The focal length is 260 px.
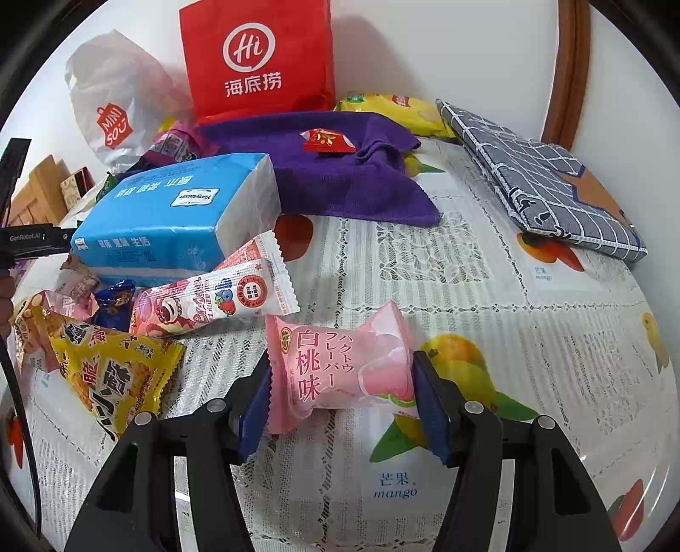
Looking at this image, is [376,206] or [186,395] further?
[376,206]

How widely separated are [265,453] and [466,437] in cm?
7.9

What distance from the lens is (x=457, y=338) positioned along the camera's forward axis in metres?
0.129

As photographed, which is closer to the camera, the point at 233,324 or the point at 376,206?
the point at 233,324

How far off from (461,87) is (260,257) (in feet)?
1.665

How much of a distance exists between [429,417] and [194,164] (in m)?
0.192

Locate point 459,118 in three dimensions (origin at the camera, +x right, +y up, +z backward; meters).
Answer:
(0.148, 0.221, -0.263)

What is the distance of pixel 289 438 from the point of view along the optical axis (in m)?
0.096

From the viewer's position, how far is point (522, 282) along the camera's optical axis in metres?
0.152

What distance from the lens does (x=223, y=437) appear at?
6.0 centimetres

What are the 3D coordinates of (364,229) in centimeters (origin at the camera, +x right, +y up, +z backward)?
(1.4, 4.3, -18.5)

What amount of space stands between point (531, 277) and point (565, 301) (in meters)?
0.034

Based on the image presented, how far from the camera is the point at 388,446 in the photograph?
0.094 m

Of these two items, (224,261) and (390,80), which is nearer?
(224,261)

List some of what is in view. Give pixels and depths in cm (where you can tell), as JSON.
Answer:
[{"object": "pink peach packet", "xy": [340, 365], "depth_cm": 9.6}, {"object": "yellow packet", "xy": [110, 373]}, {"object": "yellow chip bag", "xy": [395, 108], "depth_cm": 31.8}, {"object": "grey checked pouch", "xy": [539, 178], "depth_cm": 22.9}, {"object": "strawberry bar", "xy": [212, 297], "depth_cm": 10.9}]

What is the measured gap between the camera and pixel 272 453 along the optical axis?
0.091 metres

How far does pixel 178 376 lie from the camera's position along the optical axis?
0.112 metres

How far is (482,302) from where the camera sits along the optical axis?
0.143 metres
